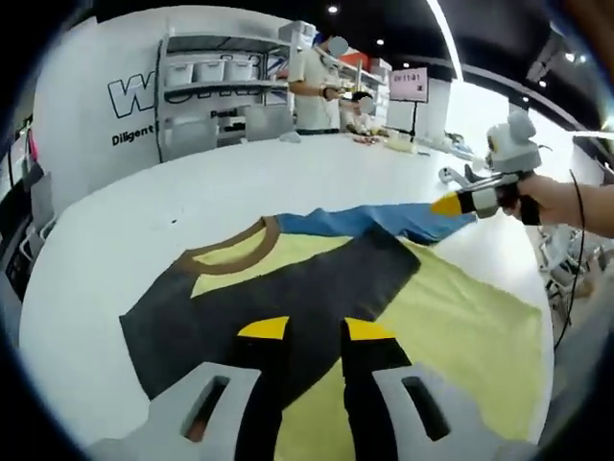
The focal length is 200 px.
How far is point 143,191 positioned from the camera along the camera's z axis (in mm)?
403

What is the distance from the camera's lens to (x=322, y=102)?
1.211 metres

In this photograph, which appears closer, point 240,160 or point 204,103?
point 240,160

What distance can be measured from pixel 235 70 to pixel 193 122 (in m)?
0.733

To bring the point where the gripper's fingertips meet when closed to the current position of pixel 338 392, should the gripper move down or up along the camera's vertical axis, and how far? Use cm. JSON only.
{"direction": "down", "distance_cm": 6.3}

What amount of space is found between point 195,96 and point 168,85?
27.79 inches

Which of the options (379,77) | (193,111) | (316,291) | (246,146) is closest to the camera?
(316,291)

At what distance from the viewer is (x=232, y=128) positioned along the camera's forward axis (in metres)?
1.938

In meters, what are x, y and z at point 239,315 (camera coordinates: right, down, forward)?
(-0.063, 0.074, 0.158)

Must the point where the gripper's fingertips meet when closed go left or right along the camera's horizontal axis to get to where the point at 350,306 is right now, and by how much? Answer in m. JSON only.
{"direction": "right", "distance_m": 0.038}

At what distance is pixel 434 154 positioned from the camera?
3.752 feet

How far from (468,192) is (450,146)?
3458mm

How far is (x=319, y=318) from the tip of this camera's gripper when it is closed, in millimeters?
47

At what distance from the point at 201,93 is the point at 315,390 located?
2.759 meters

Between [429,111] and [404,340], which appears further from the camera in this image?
[429,111]

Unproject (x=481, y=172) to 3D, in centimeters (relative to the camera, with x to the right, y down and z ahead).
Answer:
(118.8, -40.4, 102.0)

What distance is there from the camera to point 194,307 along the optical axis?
0.157 m

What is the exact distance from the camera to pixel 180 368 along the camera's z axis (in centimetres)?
10.5

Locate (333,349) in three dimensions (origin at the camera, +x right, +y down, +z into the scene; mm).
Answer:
(17, 92, 138)

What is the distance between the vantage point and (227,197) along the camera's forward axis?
0.365 m

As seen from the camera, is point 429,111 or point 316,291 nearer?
point 316,291

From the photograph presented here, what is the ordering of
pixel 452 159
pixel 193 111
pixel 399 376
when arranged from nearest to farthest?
1. pixel 399 376
2. pixel 452 159
3. pixel 193 111

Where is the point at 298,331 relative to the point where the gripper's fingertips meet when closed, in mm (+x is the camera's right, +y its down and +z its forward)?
(-8, 32, 26)

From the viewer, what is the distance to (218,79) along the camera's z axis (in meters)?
1.425

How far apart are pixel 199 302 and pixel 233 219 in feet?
0.519

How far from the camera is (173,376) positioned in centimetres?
9.6

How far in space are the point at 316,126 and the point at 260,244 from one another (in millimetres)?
1289
